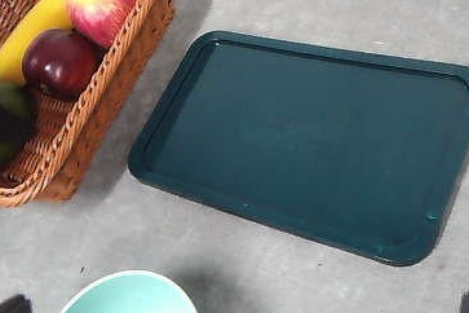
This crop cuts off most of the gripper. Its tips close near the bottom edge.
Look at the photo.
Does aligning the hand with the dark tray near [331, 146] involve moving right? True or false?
true
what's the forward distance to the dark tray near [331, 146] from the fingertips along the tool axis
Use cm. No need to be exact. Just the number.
32
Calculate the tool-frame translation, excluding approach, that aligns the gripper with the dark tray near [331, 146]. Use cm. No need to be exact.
right 7 and down 7
